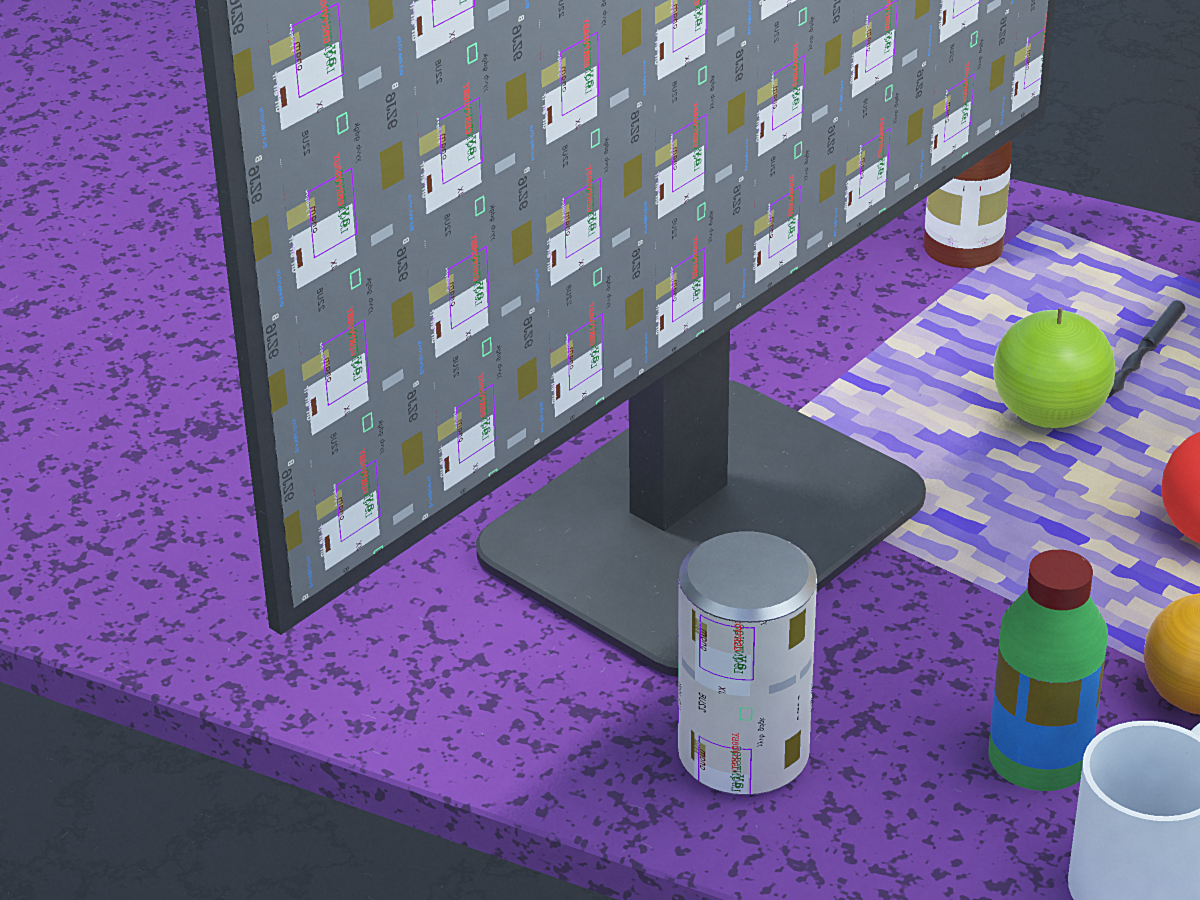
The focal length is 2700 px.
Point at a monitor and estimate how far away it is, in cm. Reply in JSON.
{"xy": [570, 268], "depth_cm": 130.8}
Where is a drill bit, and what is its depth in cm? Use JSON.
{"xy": [1148, 343], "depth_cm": 163.4}
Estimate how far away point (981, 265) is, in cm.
171.5
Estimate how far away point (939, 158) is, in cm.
153.8
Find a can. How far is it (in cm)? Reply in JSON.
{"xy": [745, 662], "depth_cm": 128.4}
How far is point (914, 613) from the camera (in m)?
1.450
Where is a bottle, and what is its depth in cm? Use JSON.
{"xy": [1048, 675], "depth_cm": 129.6}
